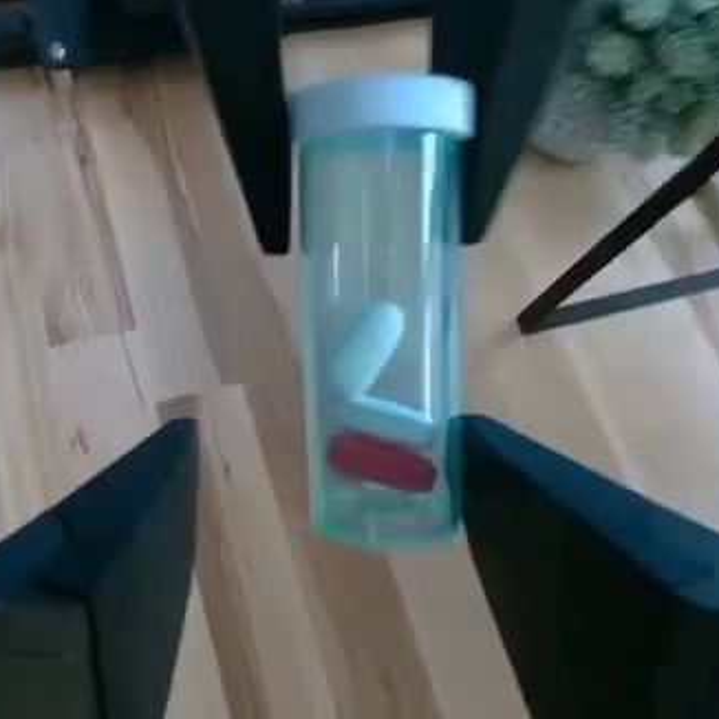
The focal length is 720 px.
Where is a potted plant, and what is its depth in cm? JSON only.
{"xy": [684, 31], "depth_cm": 33.9}
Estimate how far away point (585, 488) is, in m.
0.079
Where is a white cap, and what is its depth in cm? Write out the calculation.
Pixel: (424, 102)
Edges: (290, 108), (473, 106)
Size in the image = √((473 - 290)² + (108 - 106)²) = 183 px
Physical size ≈ 2.6 cm
Depth = focal length × physical size / size in the image = 720 × 2.6 / 183 = 10.2 cm
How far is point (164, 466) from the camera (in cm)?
8.6
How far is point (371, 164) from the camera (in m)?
0.099
